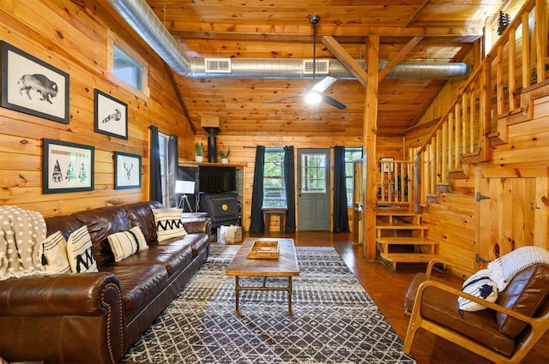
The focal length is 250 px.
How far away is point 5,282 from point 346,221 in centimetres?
566

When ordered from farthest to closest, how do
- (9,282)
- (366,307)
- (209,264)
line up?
1. (209,264)
2. (366,307)
3. (9,282)

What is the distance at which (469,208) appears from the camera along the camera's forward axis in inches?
124

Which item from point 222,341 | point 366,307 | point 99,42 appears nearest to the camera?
point 222,341

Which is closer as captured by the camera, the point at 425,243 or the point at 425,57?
the point at 425,243

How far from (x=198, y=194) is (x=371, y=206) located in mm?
3331

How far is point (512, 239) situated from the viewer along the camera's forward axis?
2549 mm

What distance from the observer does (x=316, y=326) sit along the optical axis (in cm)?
215

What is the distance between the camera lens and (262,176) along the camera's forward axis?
6.03 meters

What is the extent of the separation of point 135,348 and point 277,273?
3.92 feet

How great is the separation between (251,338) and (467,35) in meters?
5.24

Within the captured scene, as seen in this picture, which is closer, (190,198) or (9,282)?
(9,282)

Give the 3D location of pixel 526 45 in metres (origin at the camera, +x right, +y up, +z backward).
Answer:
(2.43, 1.31, -2.40)

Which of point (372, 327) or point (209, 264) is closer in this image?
point (372, 327)

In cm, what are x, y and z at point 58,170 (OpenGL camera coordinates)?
(-203, 11, -235)

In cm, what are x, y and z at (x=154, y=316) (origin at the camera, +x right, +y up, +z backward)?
(-103, -116, -214)

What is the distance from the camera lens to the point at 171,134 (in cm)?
487

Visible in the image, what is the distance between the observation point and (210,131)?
19.1ft

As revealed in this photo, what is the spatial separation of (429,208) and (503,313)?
8.72 ft

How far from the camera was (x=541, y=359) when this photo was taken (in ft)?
5.99

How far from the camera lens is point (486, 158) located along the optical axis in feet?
9.16

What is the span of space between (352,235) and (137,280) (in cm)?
438

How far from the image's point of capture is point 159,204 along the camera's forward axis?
3.82m
